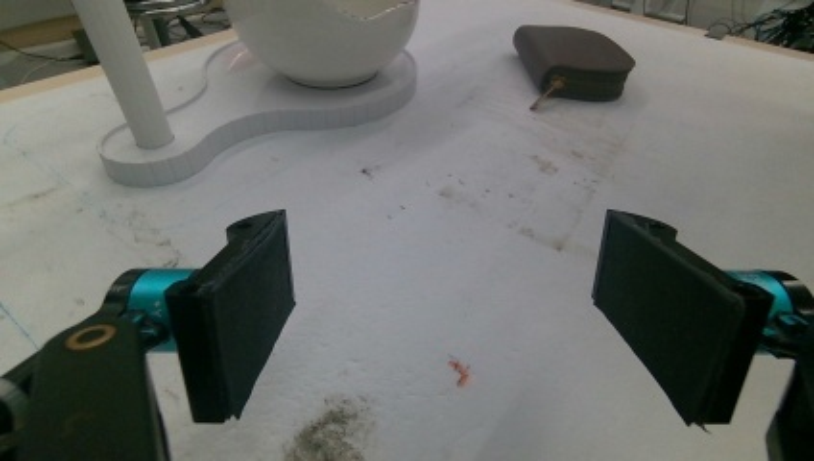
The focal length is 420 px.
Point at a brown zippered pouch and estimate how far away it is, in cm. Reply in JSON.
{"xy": [578, 64], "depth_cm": 33.5}
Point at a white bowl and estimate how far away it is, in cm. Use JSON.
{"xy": [327, 41], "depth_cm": 26.1}
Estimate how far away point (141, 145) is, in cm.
23.7
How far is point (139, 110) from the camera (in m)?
0.23
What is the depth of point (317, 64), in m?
0.28
